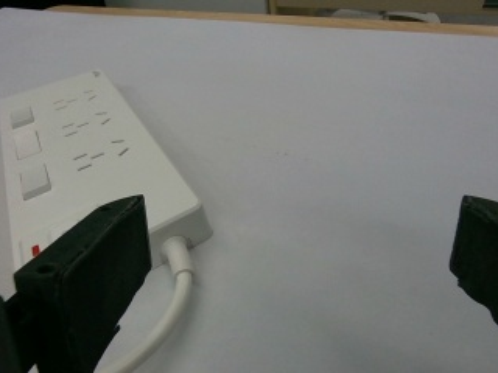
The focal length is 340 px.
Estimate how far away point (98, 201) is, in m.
0.173
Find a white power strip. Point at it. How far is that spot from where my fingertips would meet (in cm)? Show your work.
Where the fingertips would meet: pixel (295, 206), depth ≈ 11.2 cm
White power strip: pixel (84, 157), depth ≈ 20.2 cm
Forward = object depth - fingertip depth = 20.2 - 11.2 = 9.0 cm
Right of the fingertips ≈ -11.9 cm
Down from the fingertips ≈ -2.4 cm
Straight-line distance = sqrt(forward^2 + right^2 + down^2) = sqrt(9.0^2 + (-11.9)^2 + (-2.4)^2) = 15.1 cm
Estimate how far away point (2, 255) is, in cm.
18.3
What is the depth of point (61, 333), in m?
0.060
